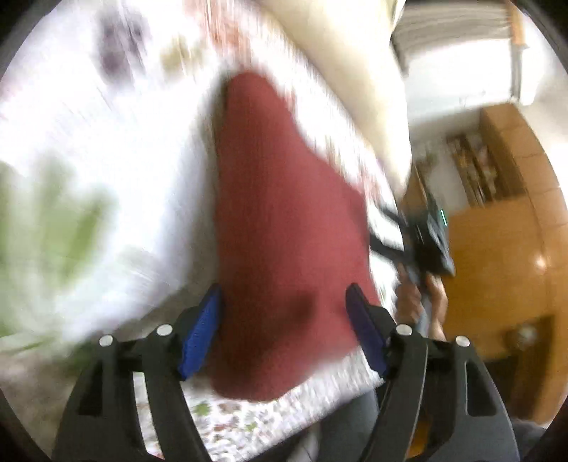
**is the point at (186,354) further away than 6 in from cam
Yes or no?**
No.

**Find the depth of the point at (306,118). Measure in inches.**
The depth is 16.2 in.

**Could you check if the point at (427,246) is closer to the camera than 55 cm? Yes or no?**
Yes.

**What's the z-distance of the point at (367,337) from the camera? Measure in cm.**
8.8 cm or so.

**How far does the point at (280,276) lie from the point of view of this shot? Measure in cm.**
Its depth is about 13.0 cm.

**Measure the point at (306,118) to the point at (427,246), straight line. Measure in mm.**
I'd say 339 mm.

